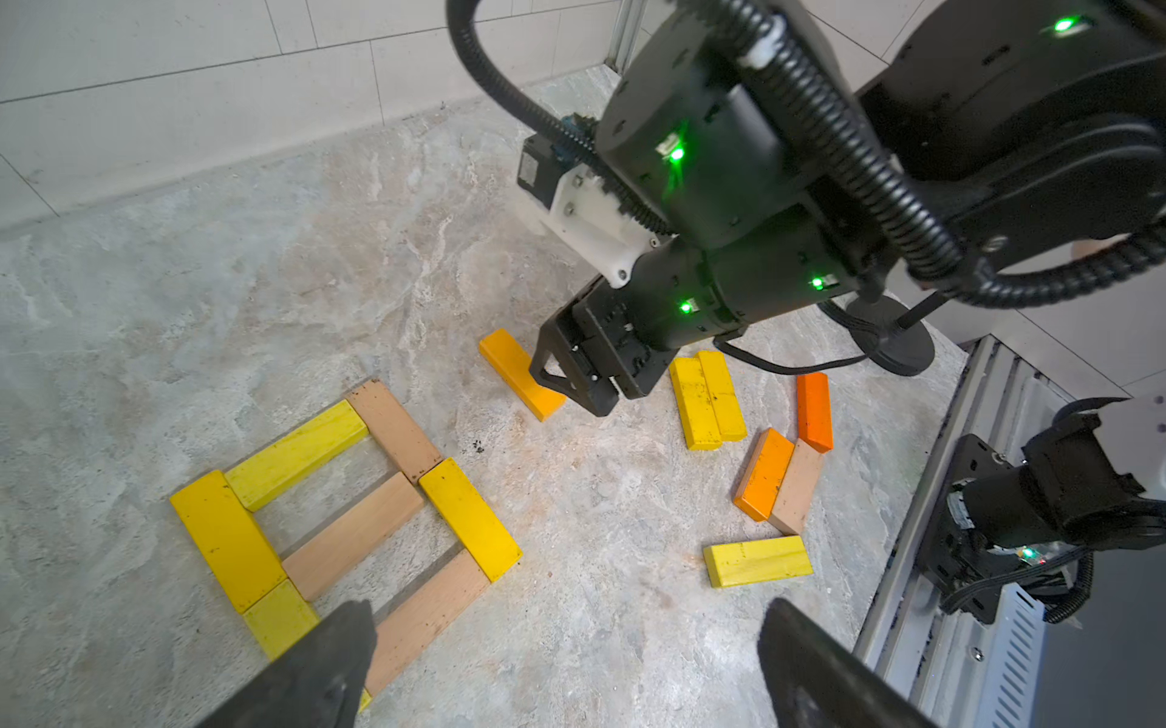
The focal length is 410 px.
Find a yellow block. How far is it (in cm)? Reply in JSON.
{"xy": [325, 435], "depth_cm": 30.3}
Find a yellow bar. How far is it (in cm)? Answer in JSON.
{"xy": [232, 544], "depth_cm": 25.9}
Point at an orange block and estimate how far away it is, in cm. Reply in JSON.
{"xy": [755, 498], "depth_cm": 36.1}
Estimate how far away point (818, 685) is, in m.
0.070
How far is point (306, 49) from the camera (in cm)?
41.7
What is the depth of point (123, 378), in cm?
30.2
